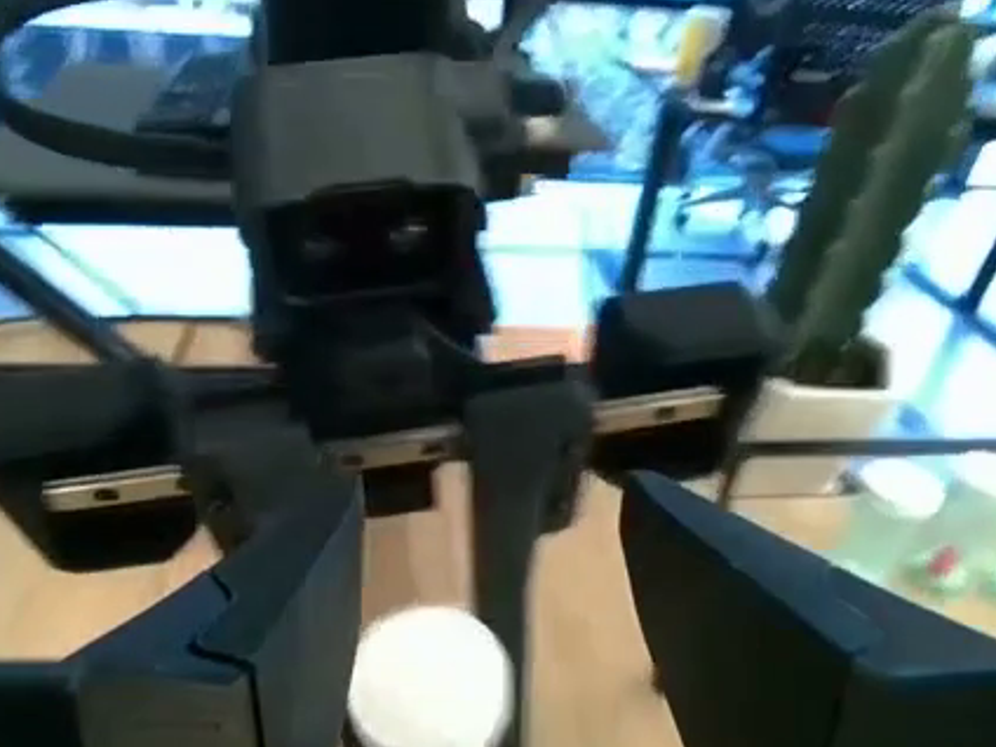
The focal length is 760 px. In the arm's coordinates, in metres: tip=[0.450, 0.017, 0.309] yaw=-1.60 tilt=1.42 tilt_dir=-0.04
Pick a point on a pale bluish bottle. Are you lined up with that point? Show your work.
Pale bluish bottle: at (900, 492)
Where the gripper would land, going straight down: (482, 643)
Gap right in the image ≈ 0.177 m
Gap up in the image ≈ 0.144 m
Image right, in the arm's axes = (cos(yaw), sin(yaw)) = (cos(-1.60), sin(-1.60)) = (-0.029, -1.000)
Image up, in the arm's axes = (-sin(yaw), cos(yaw)) = (1.000, -0.029)
Move = gap right * image right + gap up * image up = 0.177 * (-0.029, -1.000) + 0.144 * (1.000, -0.029) = (0.139, -0.181) m
New position = tip + move = (0.450, 0.017) + (0.139, -0.181) = (0.589, -0.164) m
Length of the move = sqrt(0.139^2 + (-0.181)^2) = 0.228 m
Lined up (within 0.02 m)? 0.228 >= 0.02, so no
